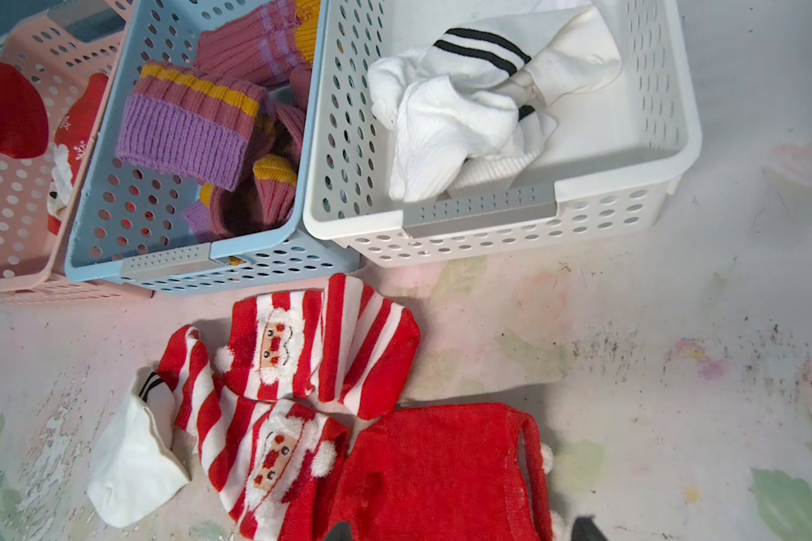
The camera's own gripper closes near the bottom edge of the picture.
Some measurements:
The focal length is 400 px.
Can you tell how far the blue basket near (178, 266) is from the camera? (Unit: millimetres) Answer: Roughly 263 millimetres.
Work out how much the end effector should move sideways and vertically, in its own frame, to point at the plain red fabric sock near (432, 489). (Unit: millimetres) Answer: Move 13 millimetres left and 113 millimetres down.
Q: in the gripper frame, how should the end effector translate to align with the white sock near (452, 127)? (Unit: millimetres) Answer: Left 1 millimetre and up 73 millimetres.
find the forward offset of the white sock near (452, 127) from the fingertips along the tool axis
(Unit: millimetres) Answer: Roughly 190 millimetres.
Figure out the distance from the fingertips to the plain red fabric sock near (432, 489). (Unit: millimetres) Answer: Roughly 158 millimetres.
